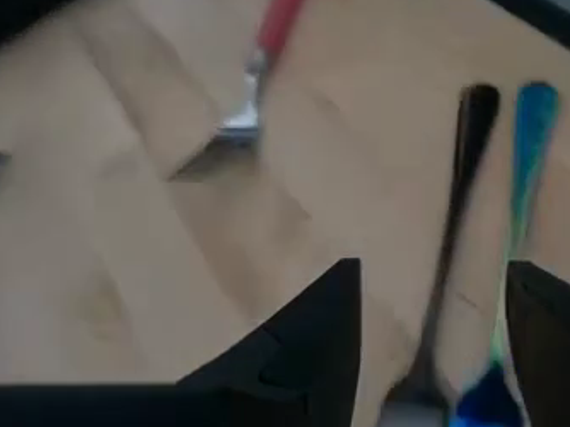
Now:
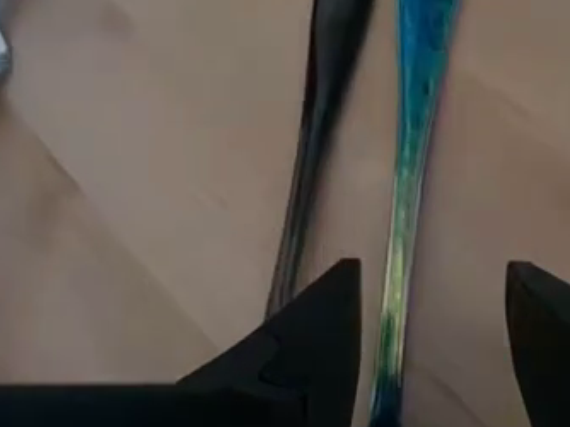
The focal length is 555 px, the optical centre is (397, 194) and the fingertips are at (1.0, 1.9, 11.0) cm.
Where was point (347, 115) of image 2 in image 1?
[479, 181]
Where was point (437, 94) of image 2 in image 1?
[539, 172]
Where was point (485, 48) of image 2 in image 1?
out of view
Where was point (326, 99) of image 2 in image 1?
[466, 170]
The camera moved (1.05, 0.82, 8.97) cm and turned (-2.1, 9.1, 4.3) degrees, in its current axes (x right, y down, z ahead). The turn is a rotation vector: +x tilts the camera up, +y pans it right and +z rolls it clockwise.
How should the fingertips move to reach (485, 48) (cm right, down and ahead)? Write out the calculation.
Match in image 1: out of view, so can't triangulate
Estimated depth ≈ 15.9 cm
Right of the camera = (x - centre x) * depth / focal length = (485 - 397) * 15.9 / 555 = 2.5 cm
Down from the camera = (y - centre y) * depth / focal length = (48 - 194) * 15.9 / 555 = -4.2 cm
Offset = (right, down, depth) - fingertips = (2.5, -4.2, 15.9) - (1.0, 1.9, 11.0) = (1.5, -6.1, 4.9) cm
Between the fingers? no
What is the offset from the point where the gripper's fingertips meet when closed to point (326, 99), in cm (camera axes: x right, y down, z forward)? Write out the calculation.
Match in image 1: (466, 170)
Lens distortion: small
Without the rotation = (466, 170) rotated by (2.1, -9.1, -4.3) degrees = (375, 148)
Shift in x = 375 - 326 = 49 px
Pixels from centre = 375 - 397 = -22 px
Depth = (focal length * move right - pixels from centre * move ahead) / shift = (555 * 1.05 - (-22) * 8.97) / 49 = (582.75 - (-197.34)) / 49 = 780.09 / 49 = 15.9 cm
Right of the camera = (x - centre x) * depth / focal length = (326 - 397) * 15.9 / 555 = -2.0 cm
Down from the camera = (y - centre y) * depth / focal length = (99 - 194) * 15.9 / 555 = -2.7 cm
Offset = (right, down, depth) - fingertips = (-2.0, -2.7, 15.9) - (1.0, 1.9, 11.0) = (-3.0, -4.6, 4.9) cm
Between the fingers? no
